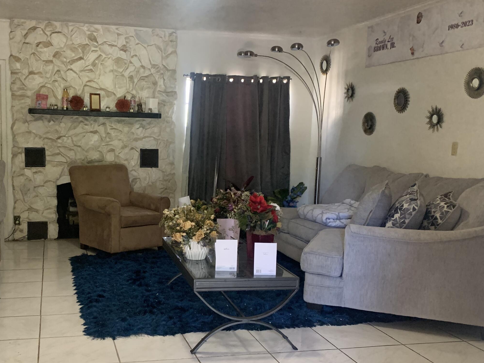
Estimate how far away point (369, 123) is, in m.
5.590
